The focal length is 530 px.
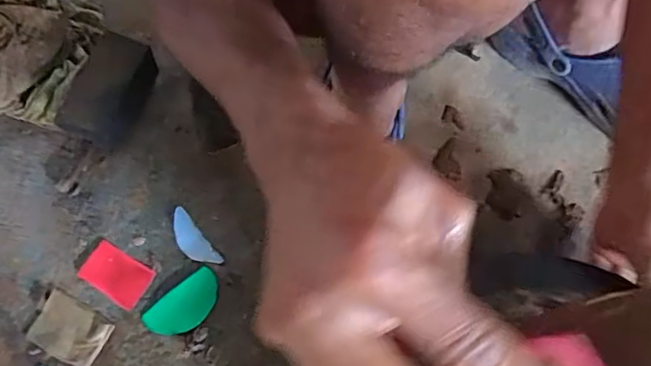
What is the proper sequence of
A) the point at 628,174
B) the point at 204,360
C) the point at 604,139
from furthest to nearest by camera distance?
the point at 604,139
the point at 204,360
the point at 628,174

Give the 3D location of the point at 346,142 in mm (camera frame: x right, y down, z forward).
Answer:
(9, -18, 232)

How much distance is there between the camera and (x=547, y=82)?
2.009 feet

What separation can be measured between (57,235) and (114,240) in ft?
0.209

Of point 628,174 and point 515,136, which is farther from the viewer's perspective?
point 515,136

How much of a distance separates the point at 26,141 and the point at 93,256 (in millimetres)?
162

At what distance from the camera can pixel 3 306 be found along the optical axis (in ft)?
1.860

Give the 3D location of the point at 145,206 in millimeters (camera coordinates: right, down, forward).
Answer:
(-200, 26, 592)

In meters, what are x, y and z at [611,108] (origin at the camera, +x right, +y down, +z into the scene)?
(0.303, -0.078, 0.565)

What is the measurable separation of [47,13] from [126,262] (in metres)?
0.293

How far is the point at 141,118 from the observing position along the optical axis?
0.617 meters

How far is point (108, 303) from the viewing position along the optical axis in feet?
1.875

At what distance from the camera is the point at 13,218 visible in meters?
0.589

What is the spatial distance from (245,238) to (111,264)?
145 mm

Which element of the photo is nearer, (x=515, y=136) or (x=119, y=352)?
(x=119, y=352)

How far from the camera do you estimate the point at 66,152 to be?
2.016 ft

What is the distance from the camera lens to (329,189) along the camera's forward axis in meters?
0.211

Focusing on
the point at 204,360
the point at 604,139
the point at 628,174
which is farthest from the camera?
the point at 604,139

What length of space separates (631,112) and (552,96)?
21.0 cm

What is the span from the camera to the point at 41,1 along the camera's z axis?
0.597 metres

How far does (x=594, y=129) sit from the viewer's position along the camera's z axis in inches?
23.74

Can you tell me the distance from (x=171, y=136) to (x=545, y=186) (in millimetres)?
424

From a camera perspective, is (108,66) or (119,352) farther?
(108,66)
